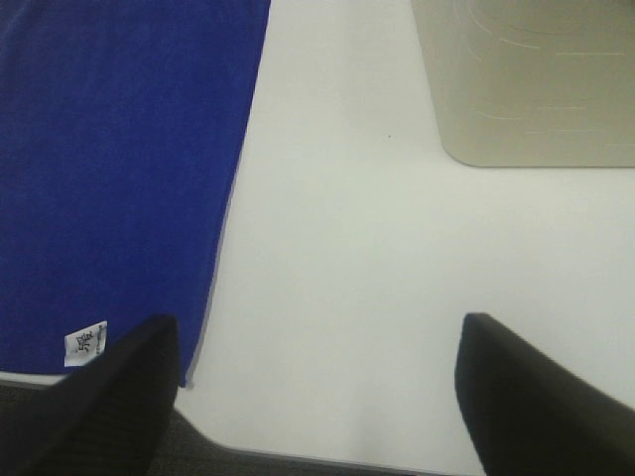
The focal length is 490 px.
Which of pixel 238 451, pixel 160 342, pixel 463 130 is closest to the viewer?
pixel 160 342

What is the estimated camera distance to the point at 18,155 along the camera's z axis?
436mm

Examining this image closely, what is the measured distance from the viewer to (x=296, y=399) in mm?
332

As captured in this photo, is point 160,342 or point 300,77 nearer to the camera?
point 160,342

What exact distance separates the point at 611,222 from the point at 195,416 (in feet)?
1.174

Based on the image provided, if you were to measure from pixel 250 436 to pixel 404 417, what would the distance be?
0.100 meters

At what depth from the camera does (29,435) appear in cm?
6.9

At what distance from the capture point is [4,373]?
13.22 inches

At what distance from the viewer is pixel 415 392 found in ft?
1.102

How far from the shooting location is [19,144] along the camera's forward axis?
44.2cm

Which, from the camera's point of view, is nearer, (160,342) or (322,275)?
(160,342)

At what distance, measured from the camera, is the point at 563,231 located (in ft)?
1.343

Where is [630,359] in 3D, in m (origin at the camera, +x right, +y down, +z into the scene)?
(0.220, 0.097, 0.352)

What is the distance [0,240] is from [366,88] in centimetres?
34.6

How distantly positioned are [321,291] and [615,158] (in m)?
0.282

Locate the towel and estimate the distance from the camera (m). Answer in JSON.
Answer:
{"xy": [120, 160], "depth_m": 0.436}

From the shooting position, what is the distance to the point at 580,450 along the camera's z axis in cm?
7.1

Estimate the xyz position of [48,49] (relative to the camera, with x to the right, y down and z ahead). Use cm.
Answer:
(-27.4, -17.5, 51.1)
